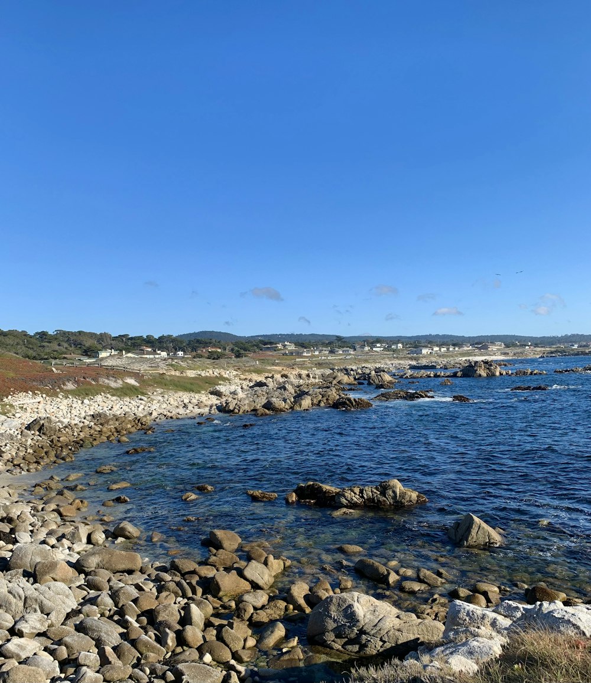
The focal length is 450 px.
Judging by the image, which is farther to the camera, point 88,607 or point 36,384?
point 36,384

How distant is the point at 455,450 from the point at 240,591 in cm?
2221

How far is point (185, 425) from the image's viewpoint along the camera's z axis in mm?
44188

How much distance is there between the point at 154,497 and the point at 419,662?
56.9 feet

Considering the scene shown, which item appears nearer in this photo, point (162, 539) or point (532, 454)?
point (162, 539)

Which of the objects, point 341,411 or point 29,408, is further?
point 341,411

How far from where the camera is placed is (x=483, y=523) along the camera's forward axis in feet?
52.2

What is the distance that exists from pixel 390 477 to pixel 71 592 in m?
16.9

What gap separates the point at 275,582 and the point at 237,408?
4130cm

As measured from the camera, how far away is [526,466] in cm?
2602

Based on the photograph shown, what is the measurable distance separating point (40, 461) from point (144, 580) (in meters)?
20.7

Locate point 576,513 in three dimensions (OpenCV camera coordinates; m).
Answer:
(11.43, 7.00, 18.45)

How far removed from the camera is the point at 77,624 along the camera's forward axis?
10141 mm

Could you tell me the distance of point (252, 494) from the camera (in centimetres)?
2211

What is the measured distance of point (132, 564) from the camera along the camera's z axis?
13.8 meters

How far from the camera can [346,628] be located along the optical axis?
9.95m

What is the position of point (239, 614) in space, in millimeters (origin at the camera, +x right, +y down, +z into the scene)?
(-1402, 6867, 11383)

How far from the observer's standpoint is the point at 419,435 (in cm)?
3694

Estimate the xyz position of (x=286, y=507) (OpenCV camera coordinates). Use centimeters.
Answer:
(-41, 751, 2052)

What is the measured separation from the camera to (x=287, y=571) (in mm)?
14039

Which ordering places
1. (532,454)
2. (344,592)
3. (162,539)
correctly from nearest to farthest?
(344,592) < (162,539) < (532,454)

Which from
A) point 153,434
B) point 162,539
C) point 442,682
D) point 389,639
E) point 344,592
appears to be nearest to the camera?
point 442,682

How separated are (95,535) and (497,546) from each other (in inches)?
560
